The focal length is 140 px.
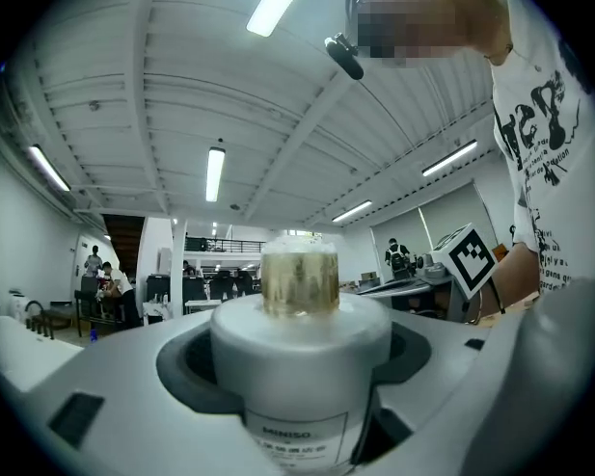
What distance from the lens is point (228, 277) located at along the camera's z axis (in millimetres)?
3475

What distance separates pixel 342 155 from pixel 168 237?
226.02 inches

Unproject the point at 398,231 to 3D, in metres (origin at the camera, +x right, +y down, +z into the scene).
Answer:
(3.633, -0.216, 4.605)

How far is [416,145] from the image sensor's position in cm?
202.4

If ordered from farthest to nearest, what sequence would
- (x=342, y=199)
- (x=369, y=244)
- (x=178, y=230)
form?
(x=369, y=244) → (x=342, y=199) → (x=178, y=230)

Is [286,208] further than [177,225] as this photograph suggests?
Yes

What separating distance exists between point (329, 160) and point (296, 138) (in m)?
0.896

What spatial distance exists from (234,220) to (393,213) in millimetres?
5271

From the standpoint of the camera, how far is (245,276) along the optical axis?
3732mm

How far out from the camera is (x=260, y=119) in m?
1.548

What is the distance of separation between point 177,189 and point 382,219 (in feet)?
20.465

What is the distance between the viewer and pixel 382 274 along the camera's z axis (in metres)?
4.915

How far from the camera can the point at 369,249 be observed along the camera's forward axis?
17.579 feet

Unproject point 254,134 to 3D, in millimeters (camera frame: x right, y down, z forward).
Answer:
(-619, -1472, 1761)

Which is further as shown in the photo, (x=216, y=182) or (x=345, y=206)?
(x=345, y=206)

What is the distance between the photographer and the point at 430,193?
11.414 feet

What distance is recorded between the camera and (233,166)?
228.7 centimetres

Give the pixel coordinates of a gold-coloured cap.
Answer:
[301,283]
